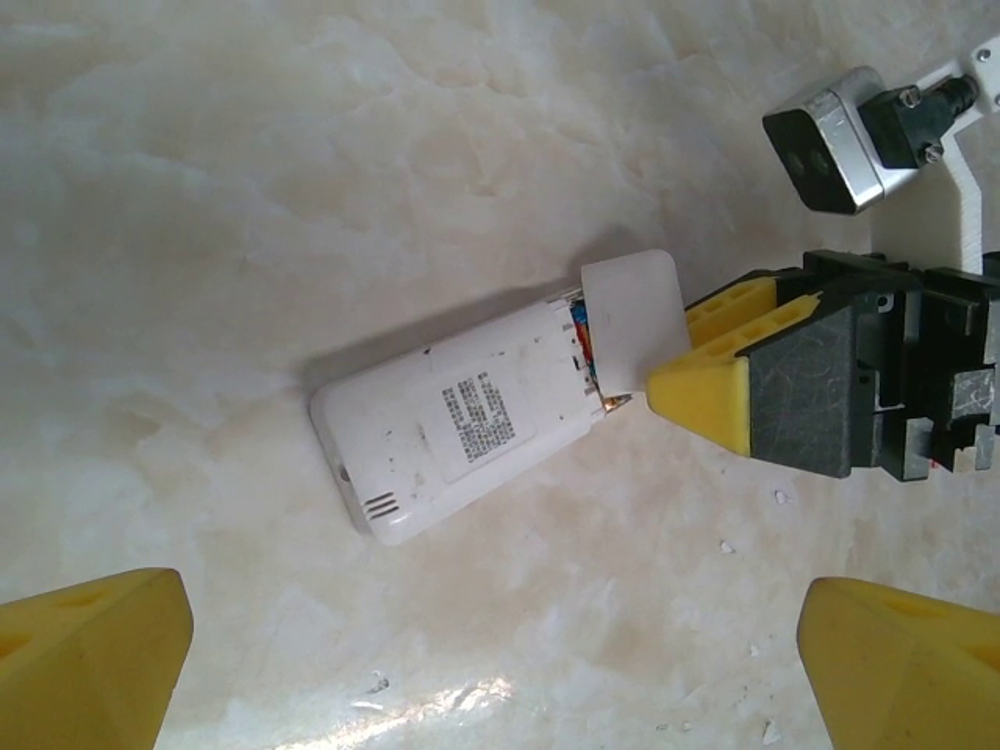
In image coordinates, is the remote control @ <391, 469> located right or left of the battery cover @ <633, 310>?
Left
Which way, up or down in the image, would the battery cover @ <633, 310> have to slide to end up at the remote control @ <391, 469>?
Down
Does pushing the gripper 0.04 metres ahead make its fingertips overshoot the remote control @ <391, 469>?
No
